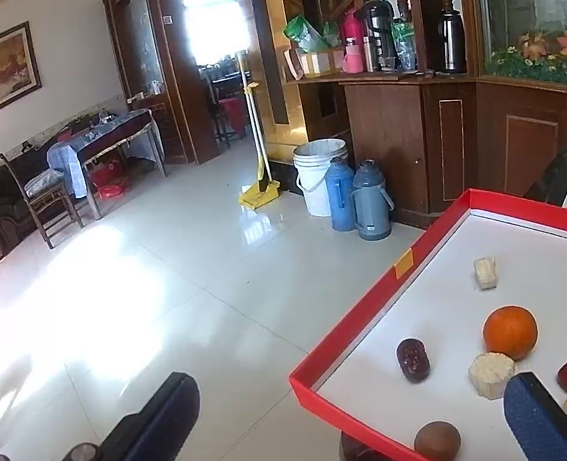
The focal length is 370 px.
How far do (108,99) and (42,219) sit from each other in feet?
6.688

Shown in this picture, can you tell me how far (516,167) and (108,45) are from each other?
4.853 meters

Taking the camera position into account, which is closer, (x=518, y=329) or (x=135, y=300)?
(x=518, y=329)

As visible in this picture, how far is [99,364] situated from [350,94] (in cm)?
166.5

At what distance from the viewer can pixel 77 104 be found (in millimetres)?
3998

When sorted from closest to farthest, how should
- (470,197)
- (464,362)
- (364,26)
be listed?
(464,362) < (470,197) < (364,26)

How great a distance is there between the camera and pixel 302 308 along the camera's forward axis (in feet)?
4.666

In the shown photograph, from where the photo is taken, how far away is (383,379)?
201mm

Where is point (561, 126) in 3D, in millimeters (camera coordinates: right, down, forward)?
(1032, -439, 1082)

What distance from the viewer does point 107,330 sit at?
1.608 meters

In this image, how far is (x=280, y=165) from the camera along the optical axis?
2.402 m

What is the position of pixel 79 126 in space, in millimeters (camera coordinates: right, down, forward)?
(-2537, -1296, 3913)

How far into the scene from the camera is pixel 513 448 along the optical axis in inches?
5.27

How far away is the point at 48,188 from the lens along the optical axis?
2.765 meters

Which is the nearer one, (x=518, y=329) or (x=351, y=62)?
(x=518, y=329)

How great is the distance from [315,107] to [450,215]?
1917mm

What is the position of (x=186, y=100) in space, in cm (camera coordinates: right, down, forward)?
(-97.6, -126.8, 338.6)

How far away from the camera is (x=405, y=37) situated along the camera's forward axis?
1.496 metres

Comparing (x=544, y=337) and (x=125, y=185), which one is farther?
(x=125, y=185)

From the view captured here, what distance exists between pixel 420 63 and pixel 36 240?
3.646 metres

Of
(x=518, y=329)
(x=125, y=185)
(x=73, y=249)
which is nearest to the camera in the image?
(x=518, y=329)

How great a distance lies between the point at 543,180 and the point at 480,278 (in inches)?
11.49

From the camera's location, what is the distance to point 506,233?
0.289 meters
